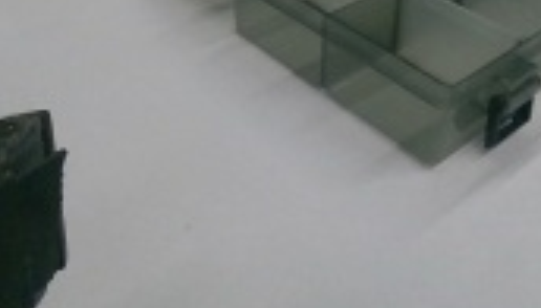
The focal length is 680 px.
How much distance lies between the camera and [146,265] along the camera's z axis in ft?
0.76

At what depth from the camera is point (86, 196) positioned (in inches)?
10.00

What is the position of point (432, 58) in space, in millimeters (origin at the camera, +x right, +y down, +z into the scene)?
(72, -43, 297)

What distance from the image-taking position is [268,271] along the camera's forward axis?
230mm

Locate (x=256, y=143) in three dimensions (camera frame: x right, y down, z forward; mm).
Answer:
(-5, -5, 274)

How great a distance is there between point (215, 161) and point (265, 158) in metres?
0.02

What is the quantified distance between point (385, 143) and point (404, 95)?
0.081ft

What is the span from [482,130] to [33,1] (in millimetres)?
228

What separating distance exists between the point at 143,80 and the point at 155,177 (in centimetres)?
5.9

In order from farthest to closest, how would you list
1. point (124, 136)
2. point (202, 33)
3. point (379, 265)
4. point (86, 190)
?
point (202, 33)
point (124, 136)
point (86, 190)
point (379, 265)

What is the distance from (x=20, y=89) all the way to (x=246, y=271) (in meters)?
0.14

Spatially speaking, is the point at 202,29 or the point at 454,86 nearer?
the point at 454,86

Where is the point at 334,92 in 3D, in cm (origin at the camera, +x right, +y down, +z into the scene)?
(2.8, -2.7, 29.0)

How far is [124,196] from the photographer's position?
0.833 ft

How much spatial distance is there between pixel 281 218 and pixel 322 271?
0.087ft

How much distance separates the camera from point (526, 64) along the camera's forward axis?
0.841ft

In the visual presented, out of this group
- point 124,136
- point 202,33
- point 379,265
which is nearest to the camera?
point 379,265

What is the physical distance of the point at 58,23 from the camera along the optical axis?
333 millimetres

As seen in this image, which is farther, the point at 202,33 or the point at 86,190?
the point at 202,33

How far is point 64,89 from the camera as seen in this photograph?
298 millimetres

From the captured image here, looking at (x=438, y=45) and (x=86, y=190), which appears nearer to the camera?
(x=86, y=190)

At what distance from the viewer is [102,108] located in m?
0.29

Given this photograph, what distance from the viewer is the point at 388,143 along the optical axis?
27.3 cm
